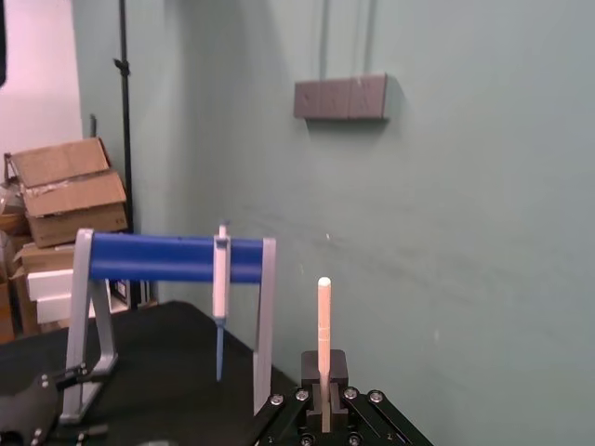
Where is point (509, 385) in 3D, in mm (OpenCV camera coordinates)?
(382, 287, 664)

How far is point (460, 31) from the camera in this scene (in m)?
0.652

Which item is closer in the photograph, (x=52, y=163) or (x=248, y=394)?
(x=248, y=394)

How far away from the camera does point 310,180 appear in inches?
37.85

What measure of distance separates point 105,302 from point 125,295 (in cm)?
121.8

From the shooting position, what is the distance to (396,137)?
0.768 meters

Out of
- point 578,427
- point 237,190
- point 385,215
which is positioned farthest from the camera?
point 237,190

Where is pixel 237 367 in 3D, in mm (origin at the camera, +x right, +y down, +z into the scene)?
(-122, 267, 702)

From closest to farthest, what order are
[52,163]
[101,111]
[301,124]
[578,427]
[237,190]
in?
[578,427] < [301,124] < [237,190] < [52,163] < [101,111]

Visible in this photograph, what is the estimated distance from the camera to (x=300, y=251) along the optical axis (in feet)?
3.353

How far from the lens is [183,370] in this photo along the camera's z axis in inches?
26.73

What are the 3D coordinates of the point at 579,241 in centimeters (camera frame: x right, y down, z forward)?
(43.5, 1.9, 56.7)

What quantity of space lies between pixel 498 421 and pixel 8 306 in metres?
2.232

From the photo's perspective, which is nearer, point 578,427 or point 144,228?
point 578,427

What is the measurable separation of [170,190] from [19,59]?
57.90 inches

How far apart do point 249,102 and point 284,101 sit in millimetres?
156

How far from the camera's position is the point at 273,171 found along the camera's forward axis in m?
1.062

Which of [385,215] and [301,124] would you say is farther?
[301,124]

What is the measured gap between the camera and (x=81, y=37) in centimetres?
217.6

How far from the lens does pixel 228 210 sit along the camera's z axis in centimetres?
125.8

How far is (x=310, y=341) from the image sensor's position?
1038mm

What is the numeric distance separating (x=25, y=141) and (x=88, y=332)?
80.40 inches

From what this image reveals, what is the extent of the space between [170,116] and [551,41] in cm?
130.1
